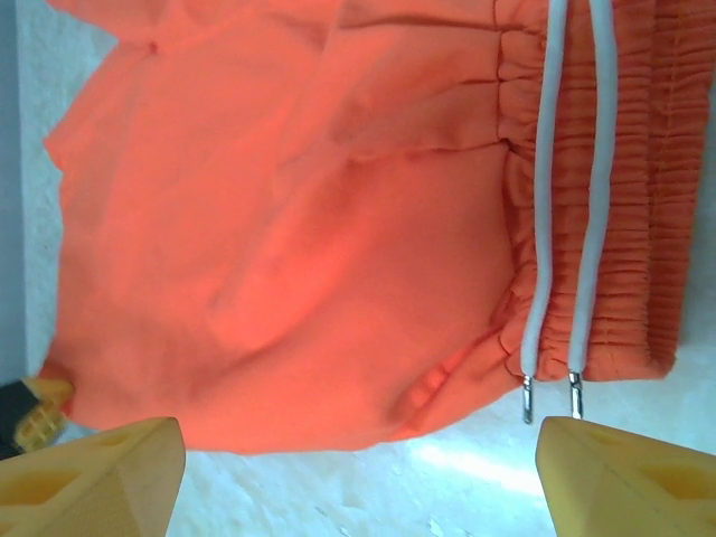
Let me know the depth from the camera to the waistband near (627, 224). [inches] 4.9 inches
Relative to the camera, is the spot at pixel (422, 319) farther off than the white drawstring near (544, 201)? Yes
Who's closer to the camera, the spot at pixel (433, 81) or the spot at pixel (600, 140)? The spot at pixel (600, 140)
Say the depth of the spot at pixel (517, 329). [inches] 5.5 inches
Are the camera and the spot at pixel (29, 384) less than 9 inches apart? No
